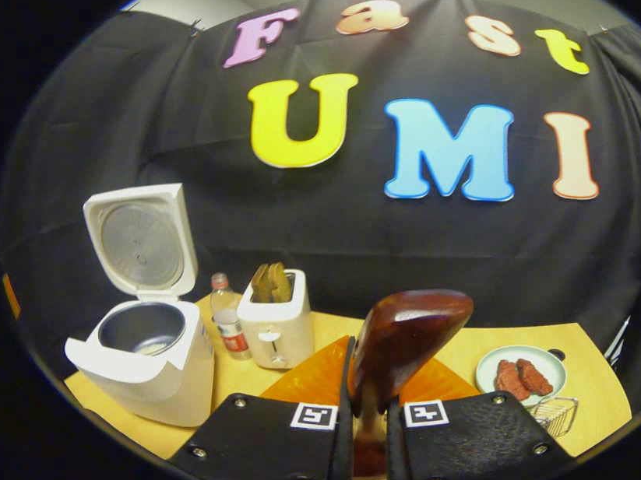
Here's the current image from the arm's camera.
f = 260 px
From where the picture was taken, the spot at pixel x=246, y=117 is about 66.0 cm away.
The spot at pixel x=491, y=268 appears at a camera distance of 54.2 cm.
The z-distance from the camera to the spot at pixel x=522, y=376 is 27.5 cm.
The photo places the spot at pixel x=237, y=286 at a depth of 80.3 cm.
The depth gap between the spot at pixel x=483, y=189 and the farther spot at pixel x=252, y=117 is 13.4 cm.
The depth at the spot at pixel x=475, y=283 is 56.3 cm.
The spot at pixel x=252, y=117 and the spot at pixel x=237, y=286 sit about 60.7 cm from each other.
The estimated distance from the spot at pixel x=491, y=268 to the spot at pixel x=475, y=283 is 6.2 cm.
